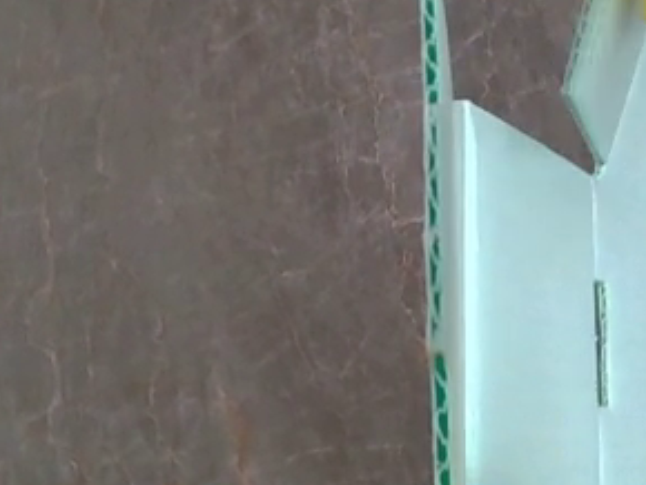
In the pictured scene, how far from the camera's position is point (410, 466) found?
0.361m

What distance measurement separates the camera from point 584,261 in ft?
0.439

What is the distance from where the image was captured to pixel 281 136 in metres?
0.422

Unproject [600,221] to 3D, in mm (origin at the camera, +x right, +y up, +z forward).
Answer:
(46, 3, 140)

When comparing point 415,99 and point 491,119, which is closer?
point 491,119

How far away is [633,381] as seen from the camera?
0.147 metres

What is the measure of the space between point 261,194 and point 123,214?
79 mm

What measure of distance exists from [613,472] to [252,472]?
0.899ft

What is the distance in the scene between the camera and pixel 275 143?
423 mm

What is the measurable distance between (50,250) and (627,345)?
1.241 ft

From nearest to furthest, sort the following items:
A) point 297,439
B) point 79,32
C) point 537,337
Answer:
point 537,337 < point 297,439 < point 79,32

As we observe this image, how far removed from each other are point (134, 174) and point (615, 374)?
35.2cm

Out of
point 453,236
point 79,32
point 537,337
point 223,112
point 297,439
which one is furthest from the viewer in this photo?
point 79,32

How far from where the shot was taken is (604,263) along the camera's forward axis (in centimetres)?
14.0

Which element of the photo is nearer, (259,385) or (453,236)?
(453,236)

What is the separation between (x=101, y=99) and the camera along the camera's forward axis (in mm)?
478

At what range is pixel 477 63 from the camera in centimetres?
38.3

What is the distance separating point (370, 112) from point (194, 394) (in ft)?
0.501

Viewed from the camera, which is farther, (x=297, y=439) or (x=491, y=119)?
(x=297, y=439)

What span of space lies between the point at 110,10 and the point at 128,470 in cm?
24.2

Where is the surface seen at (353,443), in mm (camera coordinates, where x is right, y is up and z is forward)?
(14, -85, 374)

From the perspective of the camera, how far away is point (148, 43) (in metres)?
0.472

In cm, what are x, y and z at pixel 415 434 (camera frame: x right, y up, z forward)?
(3.9, -7.9, 36.3)
